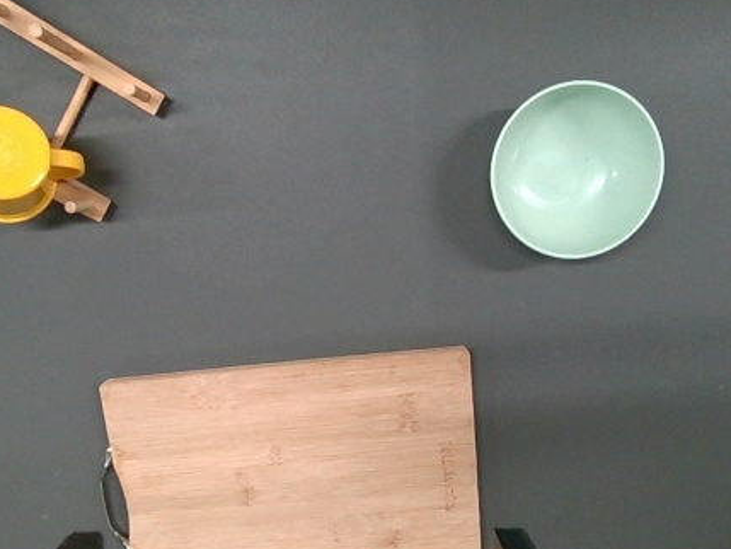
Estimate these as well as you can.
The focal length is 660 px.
What distance is the point at 205,156 from the camera at? 56.4 cm.
Guess how far the point at 16,57 is from the lens. 54.8 cm.
Say the depth of the point at 713,382. 60.7 cm.
What's the depth to the cutting board @ 297,478? 59.2 cm.
